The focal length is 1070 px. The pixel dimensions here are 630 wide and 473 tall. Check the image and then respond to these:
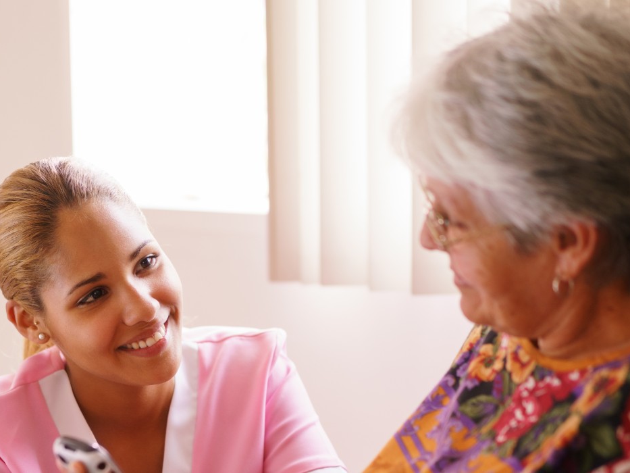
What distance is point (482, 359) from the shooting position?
107cm

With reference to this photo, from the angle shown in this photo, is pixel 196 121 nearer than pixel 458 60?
No

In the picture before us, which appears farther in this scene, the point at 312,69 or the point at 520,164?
the point at 312,69

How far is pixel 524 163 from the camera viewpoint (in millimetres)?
804

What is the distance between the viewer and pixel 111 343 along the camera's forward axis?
1.29m

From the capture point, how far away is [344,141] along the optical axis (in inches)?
67.2

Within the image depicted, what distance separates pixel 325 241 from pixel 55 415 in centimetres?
56

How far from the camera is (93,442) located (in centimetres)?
136

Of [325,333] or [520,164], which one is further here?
[325,333]

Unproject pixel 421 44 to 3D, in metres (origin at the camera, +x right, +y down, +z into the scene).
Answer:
(0.15, -0.28, 1.57)

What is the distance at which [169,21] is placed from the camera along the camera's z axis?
2.25 metres

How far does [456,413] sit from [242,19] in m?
1.32

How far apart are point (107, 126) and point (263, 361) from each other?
3.09ft

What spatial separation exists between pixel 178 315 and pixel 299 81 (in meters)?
0.53

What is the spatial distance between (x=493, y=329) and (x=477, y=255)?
0.22 m

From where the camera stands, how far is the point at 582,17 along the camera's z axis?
85 centimetres

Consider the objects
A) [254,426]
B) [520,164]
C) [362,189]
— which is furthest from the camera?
[362,189]

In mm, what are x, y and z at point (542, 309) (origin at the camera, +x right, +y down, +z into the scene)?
(184, 59, 891)

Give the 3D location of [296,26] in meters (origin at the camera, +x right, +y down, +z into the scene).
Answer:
(-0.03, -0.34, 1.73)

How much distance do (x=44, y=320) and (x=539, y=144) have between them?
77 cm

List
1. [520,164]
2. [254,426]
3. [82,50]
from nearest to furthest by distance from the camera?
[520,164], [254,426], [82,50]

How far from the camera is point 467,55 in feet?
2.80

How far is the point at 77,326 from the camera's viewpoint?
4.24ft
